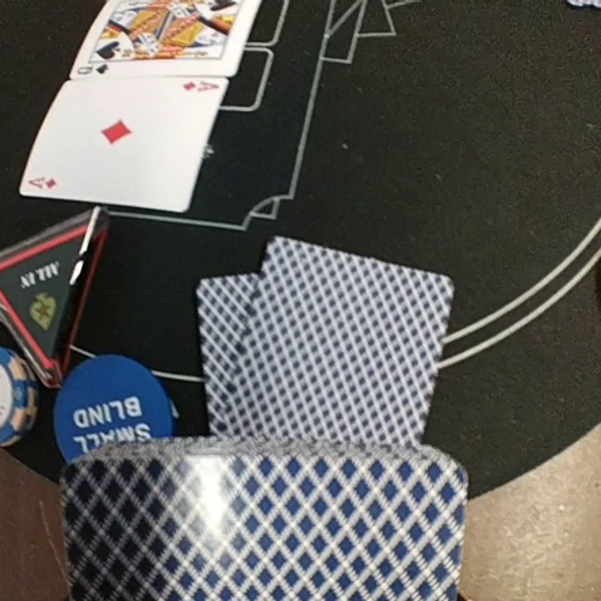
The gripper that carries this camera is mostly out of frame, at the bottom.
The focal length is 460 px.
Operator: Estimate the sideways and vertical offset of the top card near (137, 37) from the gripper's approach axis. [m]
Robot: 0.060 left / 0.143 up
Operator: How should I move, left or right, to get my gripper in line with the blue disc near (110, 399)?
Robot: left
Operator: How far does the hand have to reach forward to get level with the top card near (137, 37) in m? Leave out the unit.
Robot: 0.157
